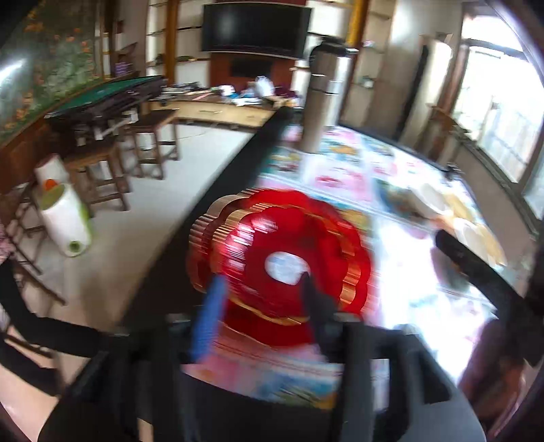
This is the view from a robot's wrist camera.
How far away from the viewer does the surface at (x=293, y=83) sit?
About 206.5 cm.
